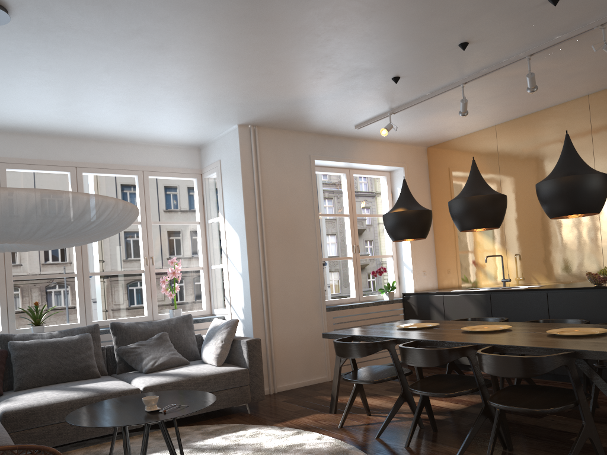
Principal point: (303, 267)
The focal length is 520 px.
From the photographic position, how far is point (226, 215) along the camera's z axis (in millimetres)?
5708

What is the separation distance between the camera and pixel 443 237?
6871 mm

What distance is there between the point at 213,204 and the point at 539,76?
27901 millimetres

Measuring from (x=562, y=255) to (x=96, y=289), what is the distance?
83.7 feet

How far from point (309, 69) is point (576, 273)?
3.50 m

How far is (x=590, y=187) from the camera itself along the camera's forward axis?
3066 mm

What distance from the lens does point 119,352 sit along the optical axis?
186 inches

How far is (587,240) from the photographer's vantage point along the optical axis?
536 centimetres

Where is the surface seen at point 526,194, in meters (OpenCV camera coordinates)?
(2.50, -0.82, 5.88)

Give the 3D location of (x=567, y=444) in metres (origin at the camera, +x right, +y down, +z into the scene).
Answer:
(1.65, 1.10, 3.27)

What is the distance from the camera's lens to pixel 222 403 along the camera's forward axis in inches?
176

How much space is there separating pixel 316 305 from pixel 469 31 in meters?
3.16

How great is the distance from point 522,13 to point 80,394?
409 cm

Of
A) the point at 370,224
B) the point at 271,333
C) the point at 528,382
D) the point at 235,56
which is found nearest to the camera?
the point at 235,56

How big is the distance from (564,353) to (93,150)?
4796mm

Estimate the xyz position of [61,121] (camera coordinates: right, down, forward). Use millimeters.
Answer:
(-2255, -1356, 4893)

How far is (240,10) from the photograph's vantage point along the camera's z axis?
316 centimetres

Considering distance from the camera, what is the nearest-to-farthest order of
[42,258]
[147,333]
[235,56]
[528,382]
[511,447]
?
[511,447], [235,56], [528,382], [147,333], [42,258]

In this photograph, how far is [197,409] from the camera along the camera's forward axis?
2.90m

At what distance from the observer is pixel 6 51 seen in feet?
11.3

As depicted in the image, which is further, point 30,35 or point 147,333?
point 147,333

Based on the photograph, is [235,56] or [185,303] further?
[185,303]

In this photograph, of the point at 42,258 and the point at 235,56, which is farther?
the point at 42,258
